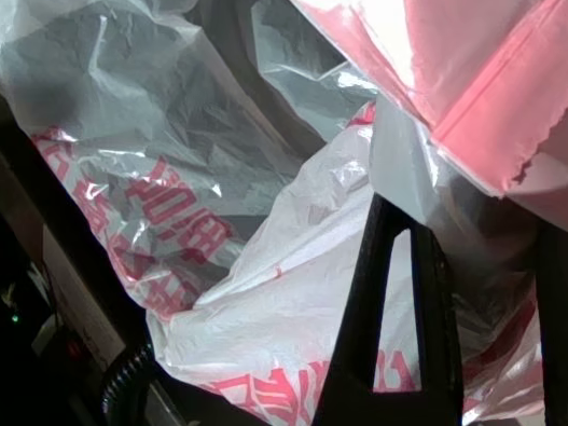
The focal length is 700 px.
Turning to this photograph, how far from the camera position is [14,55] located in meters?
0.257

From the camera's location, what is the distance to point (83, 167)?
26.2 centimetres

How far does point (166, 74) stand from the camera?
26.1 centimetres

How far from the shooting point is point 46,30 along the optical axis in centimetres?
26.0

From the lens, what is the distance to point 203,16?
257mm

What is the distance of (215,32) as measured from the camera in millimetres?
260
